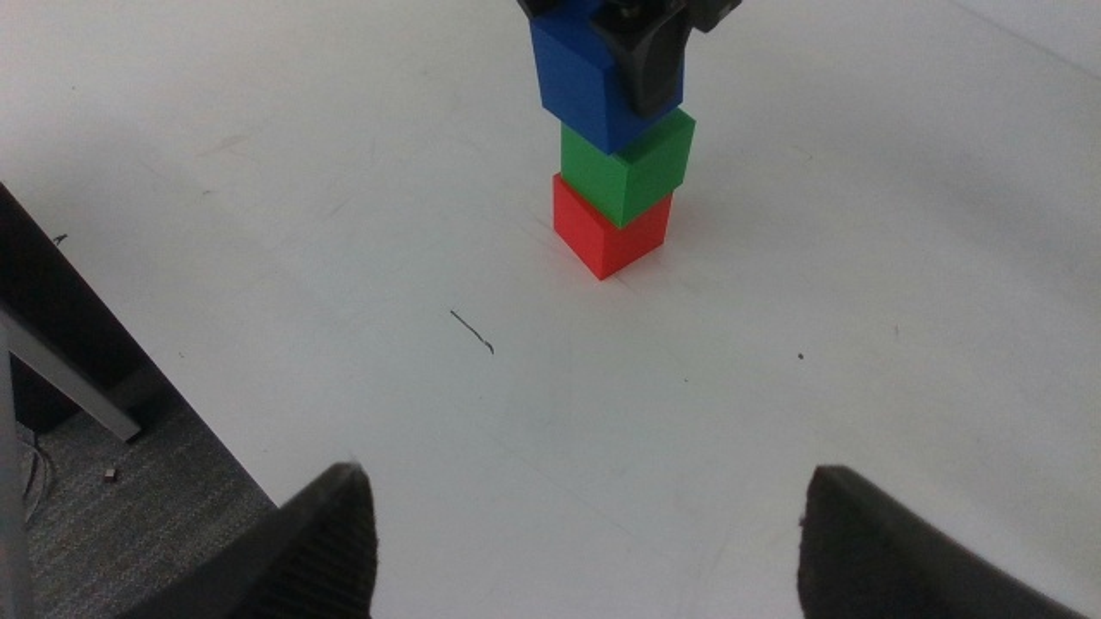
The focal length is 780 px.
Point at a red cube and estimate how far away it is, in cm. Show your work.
Position in the image: (606, 246)
Endpoints: (555, 222), (663, 242)
Apparent size = √((663 − 555)² + (242 − 222)²) = 110 px
Actual size ≈ 6.8 cm
Depth = focal length × actual size ÷ apparent size = 780 × 6.8 ÷ 110 = 48.2 cm
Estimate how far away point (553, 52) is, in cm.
35.1
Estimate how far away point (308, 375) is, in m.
0.444
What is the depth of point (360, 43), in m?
0.577
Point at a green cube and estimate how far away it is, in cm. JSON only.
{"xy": [625, 179], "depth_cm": 39.5}
